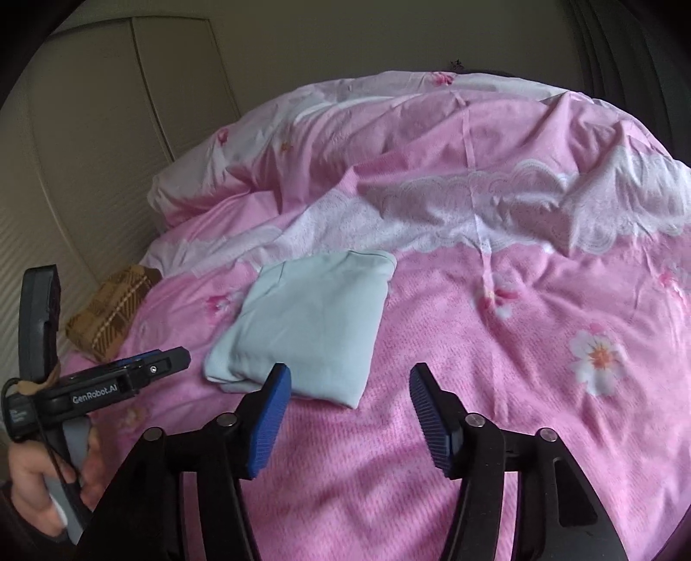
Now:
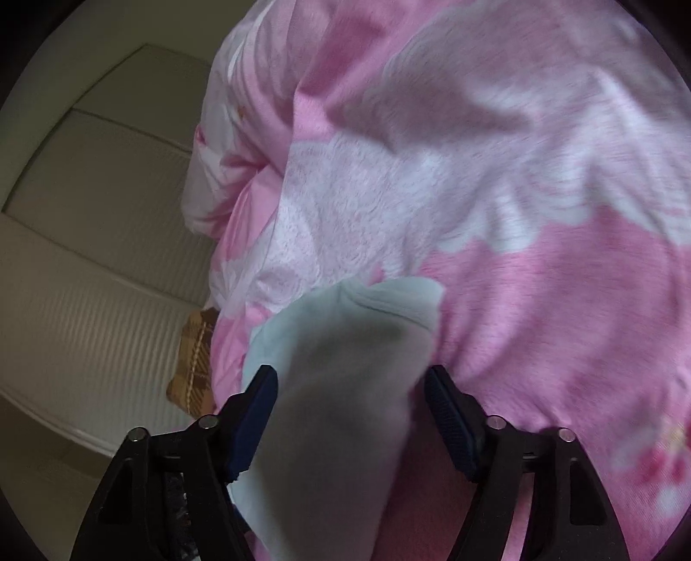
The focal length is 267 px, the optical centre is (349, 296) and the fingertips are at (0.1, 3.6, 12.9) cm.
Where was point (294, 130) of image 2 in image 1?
[339, 183]
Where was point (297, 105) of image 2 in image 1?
[348, 173]
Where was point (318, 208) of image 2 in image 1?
[326, 225]
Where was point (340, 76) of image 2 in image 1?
[376, 173]
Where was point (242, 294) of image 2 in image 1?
[234, 255]
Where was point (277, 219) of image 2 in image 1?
[297, 220]
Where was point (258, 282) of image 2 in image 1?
[260, 248]
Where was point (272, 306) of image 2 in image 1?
[259, 267]
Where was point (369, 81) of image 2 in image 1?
[392, 185]
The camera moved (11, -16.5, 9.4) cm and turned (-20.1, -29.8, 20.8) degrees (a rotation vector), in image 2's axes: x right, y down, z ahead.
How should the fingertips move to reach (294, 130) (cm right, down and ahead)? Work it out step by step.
Same point in image 1: (339, 183)
Lens distortion: large, but it has little effect on this depth
Corrected for the turn = (339, 183) rotated by (20.1, 29.8, -20.8) degrees = (424, 15)
Disparity in x = 424 - 294 = 130 px
Pixels from centre = 424 - 349 = 75 px
Depth = (focal length × move right - pixels from centre × move ahead) / disparity = (267 × 11 - 75 × 9.4) / 130 = (2937 - 705) / 130 = 2232 / 130 = 17.2 cm
Right of the camera ≈ -4.2 cm
Down from the camera ≈ -12.7 cm
Offset = (right, down, depth) - fingertips = (-4.2, -12.7, 17.2) - (0.1, 3.6, 12.9) = (-4.3, -16.3, 4.3) cm
Between the fingers? no
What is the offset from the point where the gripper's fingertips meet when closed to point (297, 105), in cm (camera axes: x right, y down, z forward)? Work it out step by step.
Same point in image 1: (348, 173)
Lens distortion: large, but it has little effect on this depth
Corrected for the turn = (348, 173) rotated by (20.1, 29.8, -20.8) degrees = (431, -12)
Disparity in x = 431 - 297 = 134 px
Pixels from centre = 431 - 349 = 82 px
Depth = (focal length × move right - pixels from centre × move ahead) / disparity = (267 × 11 - 82 × 9.4) / 134 = (2937 - 770.8) / 134 = 2166.2 / 134 = 16.2 cm
Right of the camera ≈ -3.9 cm
Down from the camera ≈ -14.6 cm
Offset = (right, down, depth) - fingertips = (-3.9, -14.6, 16.2) - (0.1, 3.6, 12.9) = (-4.0, -18.2, 3.3) cm
Between the fingers? no
